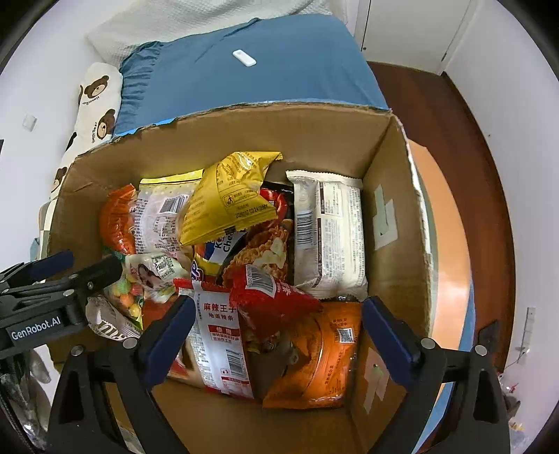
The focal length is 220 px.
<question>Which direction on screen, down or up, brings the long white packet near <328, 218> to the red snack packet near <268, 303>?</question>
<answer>down</answer>
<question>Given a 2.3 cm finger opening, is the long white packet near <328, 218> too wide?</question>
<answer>yep</answer>
